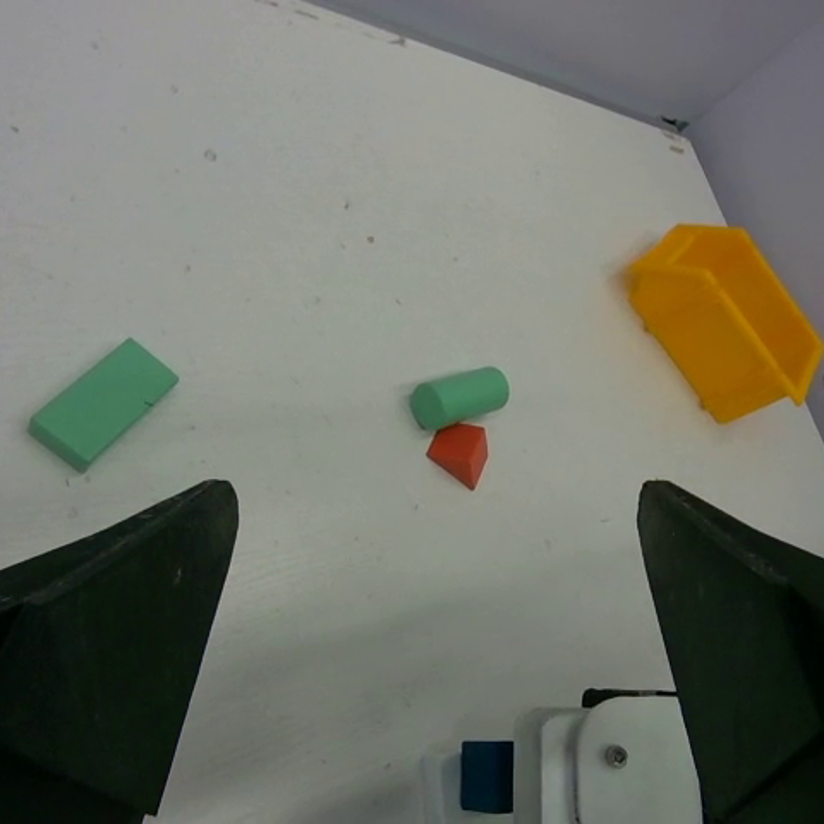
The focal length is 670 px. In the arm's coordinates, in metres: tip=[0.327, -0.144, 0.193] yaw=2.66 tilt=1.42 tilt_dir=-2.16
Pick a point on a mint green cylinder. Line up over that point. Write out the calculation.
Mint green cylinder: at (443, 402)
Where the gripper would land: (190, 670)
Offset right in the picture ~ 0.106 m
Offset up in the picture ~ 0.156 m
Picture right, in the arm's axes = (cos(yaw), sin(yaw)) = (cos(2.66), sin(2.66)) = (-0.886, 0.463)
Picture up, in the arm's axes = (-sin(yaw), cos(yaw)) = (-0.463, -0.886)
Move = offset right * picture right + offset up * picture up = 0.106 * (-0.886, 0.463) + 0.156 * (-0.463, -0.886) = (-0.166, -0.089) m
Goal = tip + move = (0.327, -0.144) + (-0.166, -0.089) = (0.161, -0.233) m
Distance to move = sqrt((-0.166)**2 + (-0.089)**2) = 0.188 m
Lined up to begin with (within 0.02 m)? 0.188 >= 0.02, so no
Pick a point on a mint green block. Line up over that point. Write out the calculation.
Mint green block: at (91, 412)
Where the gripper would land: (190, 670)
Offset right in the picture ~ -0.067 m
Offset up in the picture ~ 0.096 m
Picture right, in the arm's axes = (cos(yaw), sin(yaw)) = (cos(2.66), sin(2.66)) = (-0.886, 0.463)
Picture up, in the arm's axes = (-sin(yaw), cos(yaw)) = (-0.463, -0.886)
Move = offset right * picture right + offset up * picture up = -0.067 * (-0.886, 0.463) + 0.096 * (-0.463, -0.886) = (0.015, -0.116) m
Goal = tip + move = (0.327, -0.144) + (0.015, -0.116) = (0.342, -0.260) m
Distance to move = sqrt(0.015**2 + (-0.116)**2) = 0.117 m
Lined up to begin with (within 0.02 m)? 0.117 >= 0.02, so no
